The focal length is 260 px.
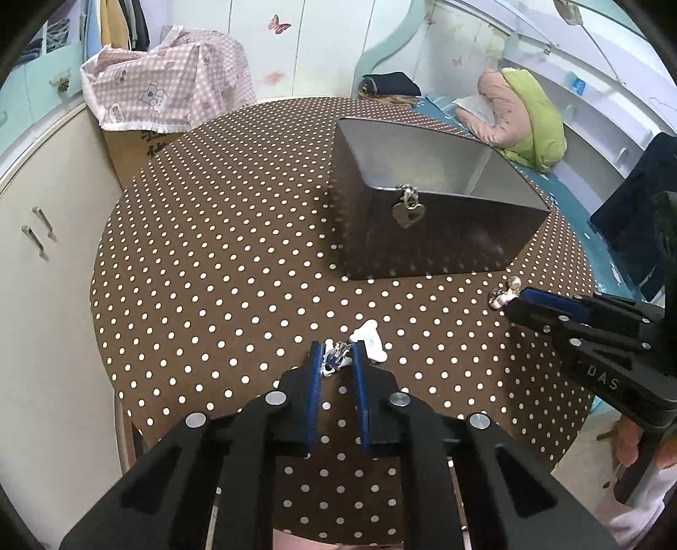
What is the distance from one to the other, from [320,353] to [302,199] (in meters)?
0.139

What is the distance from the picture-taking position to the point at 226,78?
0.725 meters

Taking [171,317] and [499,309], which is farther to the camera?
[499,309]

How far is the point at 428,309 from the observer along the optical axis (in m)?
0.159

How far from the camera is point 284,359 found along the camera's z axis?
13.0 cm

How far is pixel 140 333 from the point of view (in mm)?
122

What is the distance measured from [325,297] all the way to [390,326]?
0.138 feet

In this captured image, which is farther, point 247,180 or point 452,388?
point 247,180

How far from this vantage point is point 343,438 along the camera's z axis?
0.362 feet

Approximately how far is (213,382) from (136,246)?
13.0 centimetres

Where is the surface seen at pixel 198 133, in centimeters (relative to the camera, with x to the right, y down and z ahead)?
(-18.9, -20.2, 27.1)

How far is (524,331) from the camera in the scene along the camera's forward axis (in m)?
0.157

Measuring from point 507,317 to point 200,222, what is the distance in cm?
24.1

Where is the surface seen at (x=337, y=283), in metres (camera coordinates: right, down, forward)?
(-0.001, 0.000, 0.161)

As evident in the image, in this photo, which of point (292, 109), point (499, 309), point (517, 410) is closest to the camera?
point (517, 410)

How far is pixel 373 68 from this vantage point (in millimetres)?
1225

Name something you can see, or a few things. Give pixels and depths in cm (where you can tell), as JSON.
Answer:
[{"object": "cabinet", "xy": [47, 262]}, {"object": "pink checked cloth", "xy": [169, 85]}, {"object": "round dotted table", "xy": [220, 262], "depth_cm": 15.9}, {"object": "white charm", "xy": [370, 339]}, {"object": "dark open metal box", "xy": [427, 220], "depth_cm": 12.9}, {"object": "small black-and-white trinket", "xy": [337, 358], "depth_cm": 12.9}]

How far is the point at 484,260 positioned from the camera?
0.170 metres
